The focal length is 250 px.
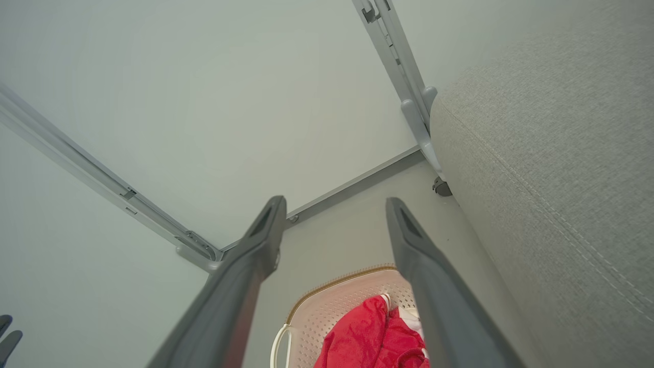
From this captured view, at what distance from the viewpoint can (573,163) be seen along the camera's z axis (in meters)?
0.214

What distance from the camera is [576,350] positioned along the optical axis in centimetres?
20.0

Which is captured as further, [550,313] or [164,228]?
[164,228]

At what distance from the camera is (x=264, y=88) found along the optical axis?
0.718m

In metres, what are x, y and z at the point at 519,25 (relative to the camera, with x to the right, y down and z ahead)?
(0.499, -0.405, 0.620)

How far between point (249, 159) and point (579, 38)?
80.6 centimetres

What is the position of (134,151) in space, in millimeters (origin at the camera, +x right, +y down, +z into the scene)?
(-640, -105, 824)

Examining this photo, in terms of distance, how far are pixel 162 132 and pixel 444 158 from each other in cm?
81.4

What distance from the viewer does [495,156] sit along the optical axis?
0.960ft

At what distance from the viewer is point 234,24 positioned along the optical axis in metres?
0.628

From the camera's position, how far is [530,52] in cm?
34.0

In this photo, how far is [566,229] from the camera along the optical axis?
0.200 m

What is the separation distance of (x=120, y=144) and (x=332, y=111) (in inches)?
27.67

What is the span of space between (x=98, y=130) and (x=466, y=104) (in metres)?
1.023

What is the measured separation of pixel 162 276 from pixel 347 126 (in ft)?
2.590

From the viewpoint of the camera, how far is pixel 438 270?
0.073 m

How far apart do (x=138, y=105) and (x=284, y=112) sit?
43.7 centimetres

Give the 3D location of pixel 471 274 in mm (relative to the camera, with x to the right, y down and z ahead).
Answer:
(306, 193, 522)

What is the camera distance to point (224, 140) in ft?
2.650

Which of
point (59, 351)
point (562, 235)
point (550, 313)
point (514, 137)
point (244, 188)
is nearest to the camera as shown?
point (562, 235)

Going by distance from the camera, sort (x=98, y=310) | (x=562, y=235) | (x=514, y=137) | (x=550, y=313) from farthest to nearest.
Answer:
(x=98, y=310) → (x=514, y=137) → (x=550, y=313) → (x=562, y=235)

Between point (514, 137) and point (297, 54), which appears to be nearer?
point (514, 137)

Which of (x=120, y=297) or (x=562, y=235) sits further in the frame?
(x=120, y=297)
